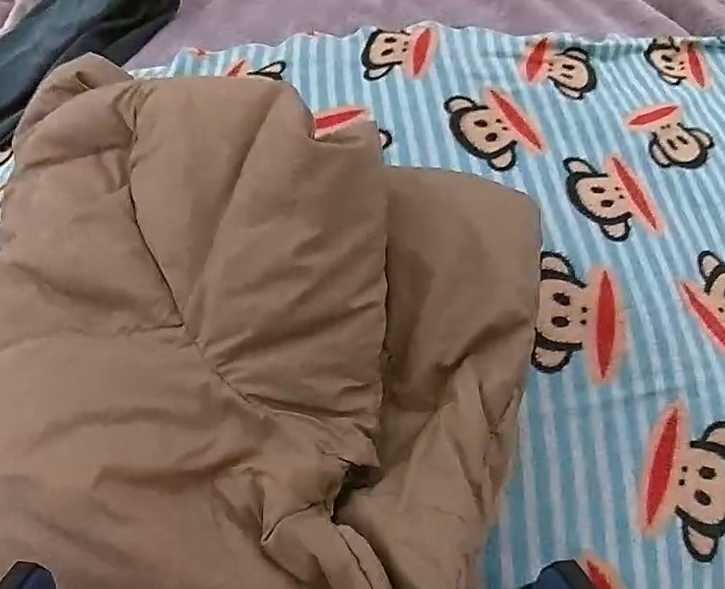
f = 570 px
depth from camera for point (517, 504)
283 mm
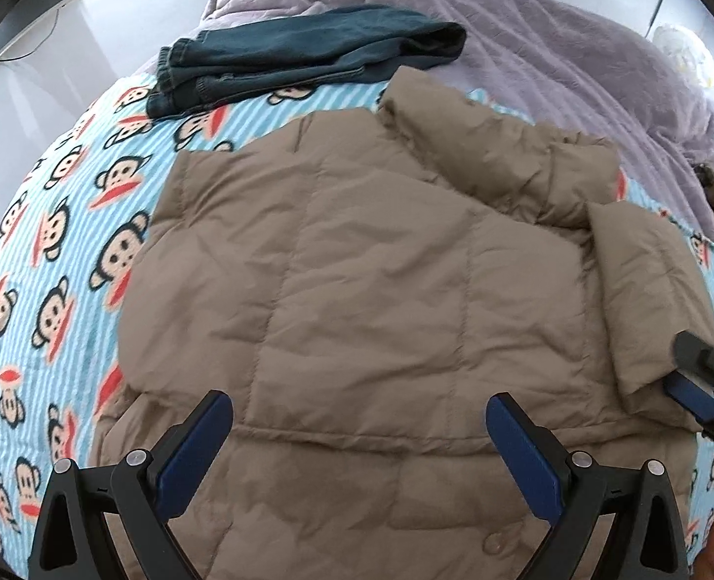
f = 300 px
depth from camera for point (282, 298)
150 mm
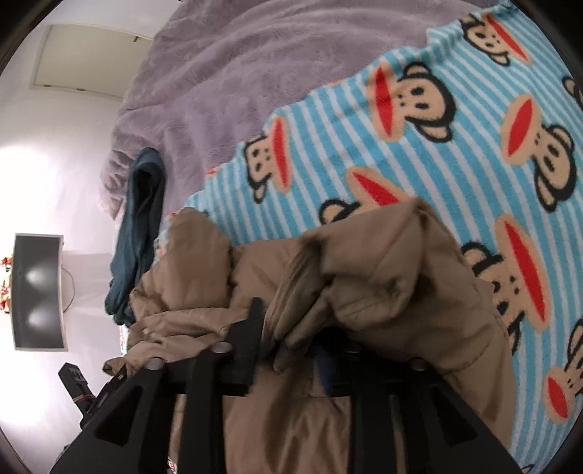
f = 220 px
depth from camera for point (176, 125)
373 mm
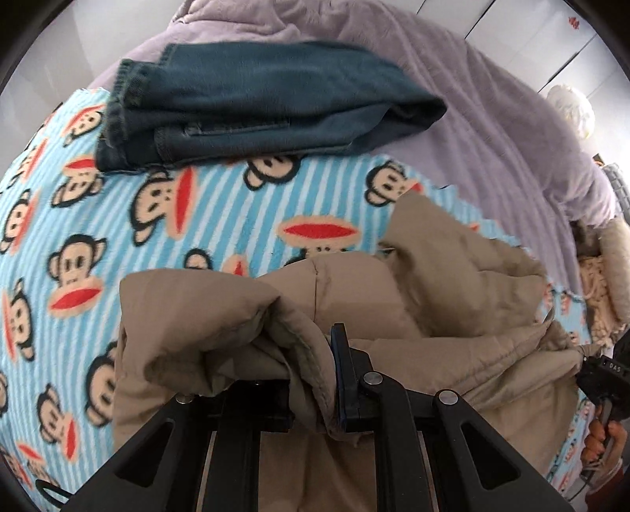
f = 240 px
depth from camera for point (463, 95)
394 mm
